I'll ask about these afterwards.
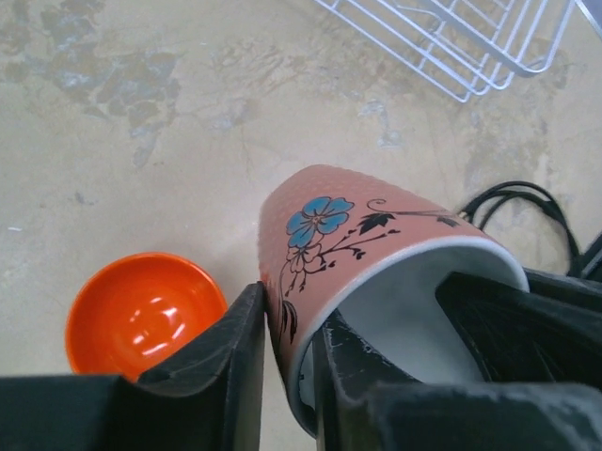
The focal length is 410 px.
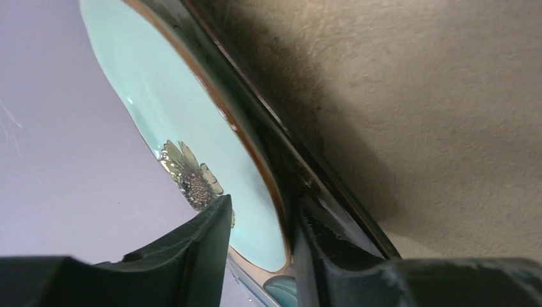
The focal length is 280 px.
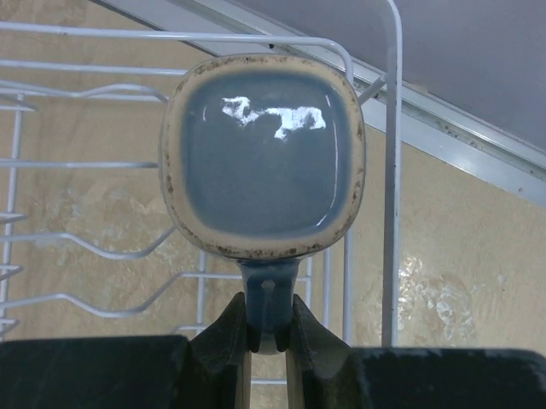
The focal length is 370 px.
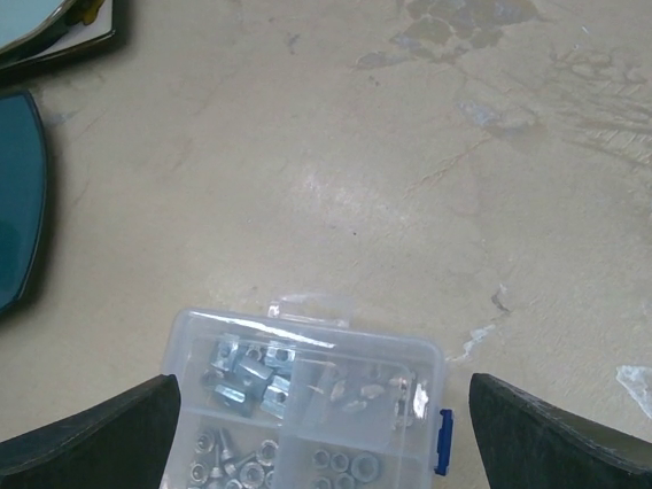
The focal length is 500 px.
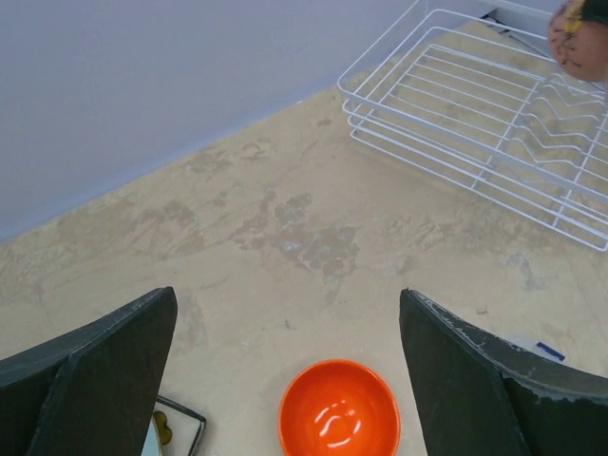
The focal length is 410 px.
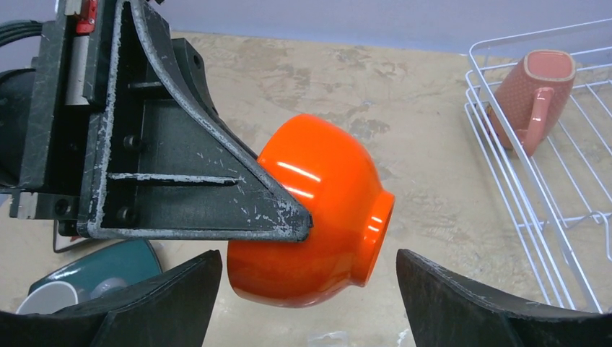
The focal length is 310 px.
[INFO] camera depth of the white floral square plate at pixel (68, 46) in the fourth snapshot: 38.0 cm
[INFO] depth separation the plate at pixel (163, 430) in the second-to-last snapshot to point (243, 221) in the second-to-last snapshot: 15.8 cm
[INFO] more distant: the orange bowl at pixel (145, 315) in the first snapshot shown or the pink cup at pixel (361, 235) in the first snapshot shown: The orange bowl
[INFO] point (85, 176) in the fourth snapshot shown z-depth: 35.7 cm
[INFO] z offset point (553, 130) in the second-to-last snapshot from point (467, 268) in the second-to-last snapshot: 11.3 cm
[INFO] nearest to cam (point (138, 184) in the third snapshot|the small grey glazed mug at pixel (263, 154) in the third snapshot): The small grey glazed mug at pixel (263, 154) in the third snapshot
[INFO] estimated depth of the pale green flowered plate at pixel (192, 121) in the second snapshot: 17.5 cm
